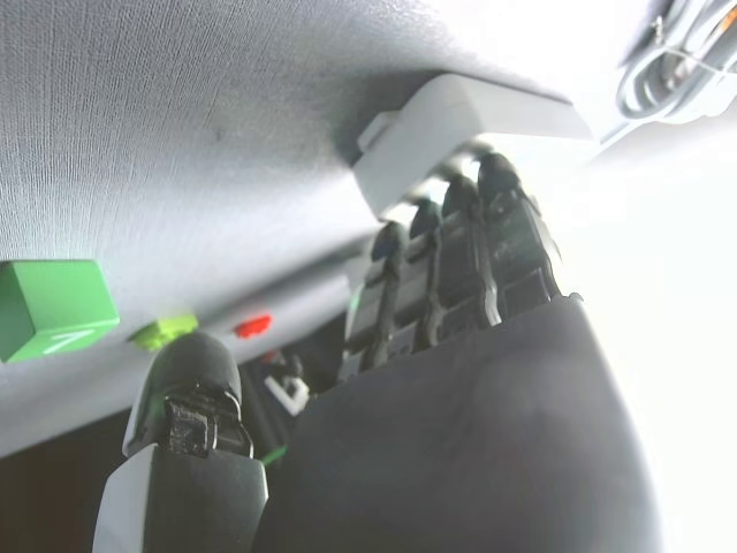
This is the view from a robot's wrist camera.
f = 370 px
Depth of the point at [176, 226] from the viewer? 6.3 inches
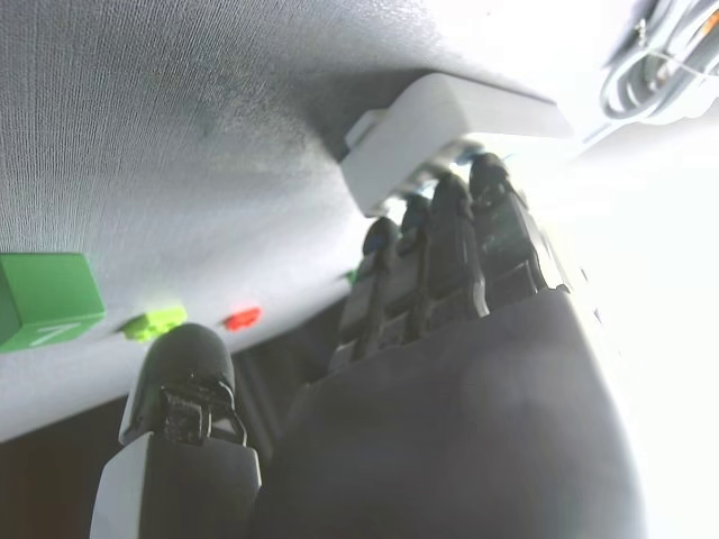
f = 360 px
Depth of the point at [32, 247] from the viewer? 5.0 inches
